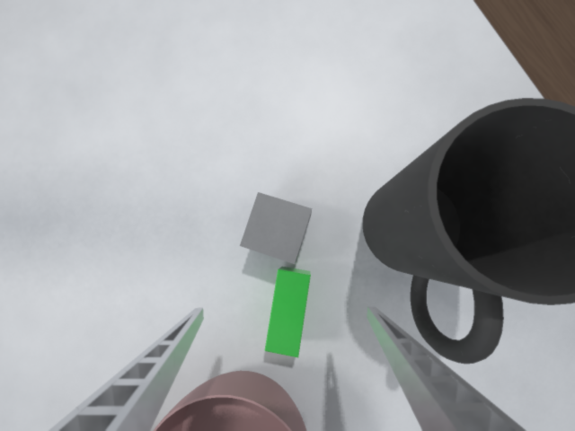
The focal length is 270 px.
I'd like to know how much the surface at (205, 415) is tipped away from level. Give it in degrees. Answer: 0
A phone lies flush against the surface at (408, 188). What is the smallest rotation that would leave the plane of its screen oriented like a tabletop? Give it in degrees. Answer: 90
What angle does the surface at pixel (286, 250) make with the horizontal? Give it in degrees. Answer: 0
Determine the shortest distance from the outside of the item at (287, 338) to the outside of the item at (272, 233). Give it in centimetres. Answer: 0.5
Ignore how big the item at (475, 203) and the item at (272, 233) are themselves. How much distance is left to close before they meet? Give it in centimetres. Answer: 4.1
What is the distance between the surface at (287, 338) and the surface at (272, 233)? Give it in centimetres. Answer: 6.9
